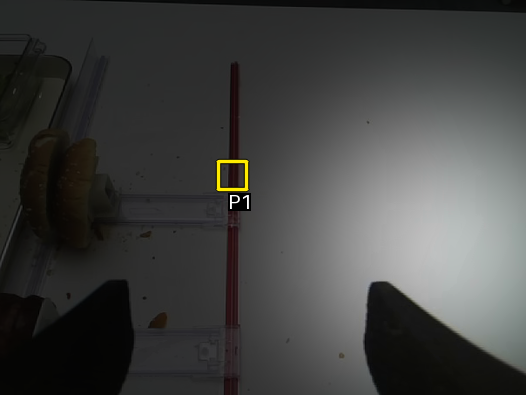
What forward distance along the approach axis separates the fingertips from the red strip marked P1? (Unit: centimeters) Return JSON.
{"estimate_cm": 29.4}
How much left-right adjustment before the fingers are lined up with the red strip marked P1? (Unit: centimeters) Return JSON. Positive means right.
{"right_cm": -1.4}
